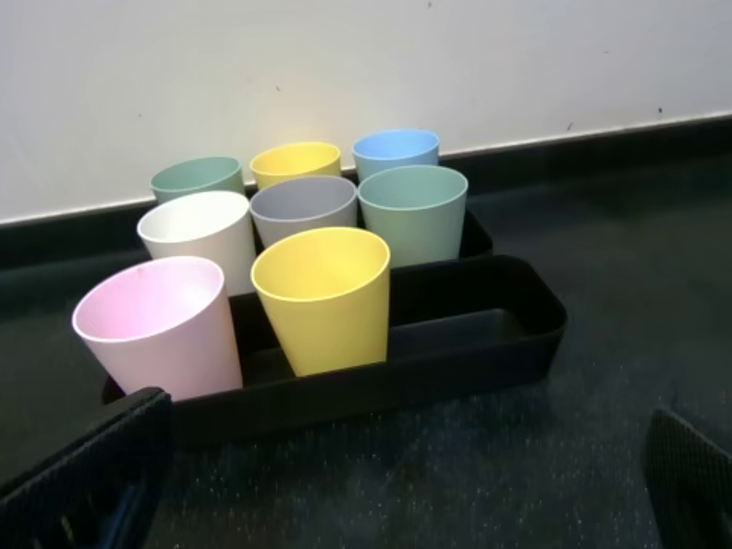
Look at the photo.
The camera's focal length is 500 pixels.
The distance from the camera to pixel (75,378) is 35.7 centimeters.
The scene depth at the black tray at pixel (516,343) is 27.8 centimeters.
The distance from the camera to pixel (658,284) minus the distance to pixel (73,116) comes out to -10.4 centimeters.
